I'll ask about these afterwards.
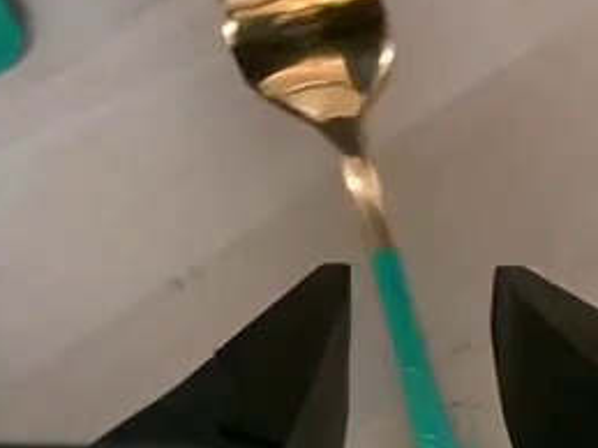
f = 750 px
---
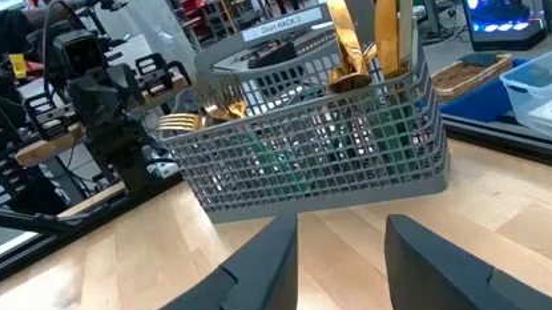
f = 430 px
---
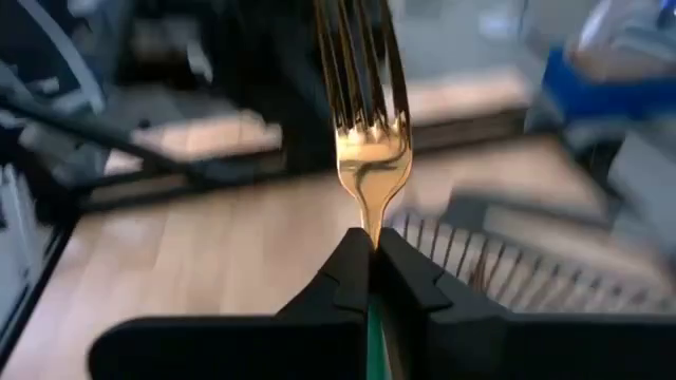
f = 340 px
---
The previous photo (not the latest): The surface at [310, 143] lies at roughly 17.6 inches from the camera.
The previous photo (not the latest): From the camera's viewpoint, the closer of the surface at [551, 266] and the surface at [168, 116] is the surface at [551, 266].
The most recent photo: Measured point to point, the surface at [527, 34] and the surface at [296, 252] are 107.0 inches apart.
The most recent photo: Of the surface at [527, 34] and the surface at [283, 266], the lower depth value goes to the surface at [283, 266].
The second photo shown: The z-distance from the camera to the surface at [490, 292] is 2.5 inches.
